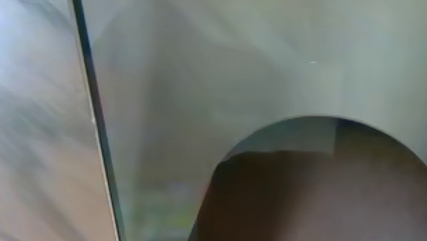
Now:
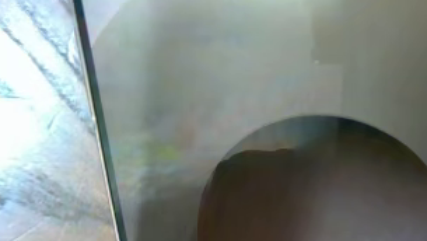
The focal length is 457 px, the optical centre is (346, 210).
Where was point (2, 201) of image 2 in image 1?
[51, 132]
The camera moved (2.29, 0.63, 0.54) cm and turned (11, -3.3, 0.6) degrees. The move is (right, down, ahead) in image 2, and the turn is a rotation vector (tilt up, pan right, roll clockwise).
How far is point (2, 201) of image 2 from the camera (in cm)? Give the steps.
Same point in image 1: (51, 132)
Lens distortion: too large to triangulate
Depth by eye ≈ 13.2 cm
